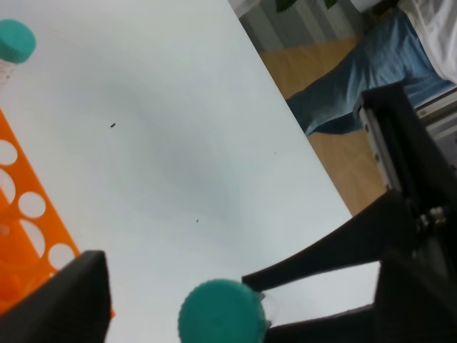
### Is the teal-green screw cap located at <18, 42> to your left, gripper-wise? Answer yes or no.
yes

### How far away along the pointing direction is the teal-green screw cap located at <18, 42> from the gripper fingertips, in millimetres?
around 113 millimetres

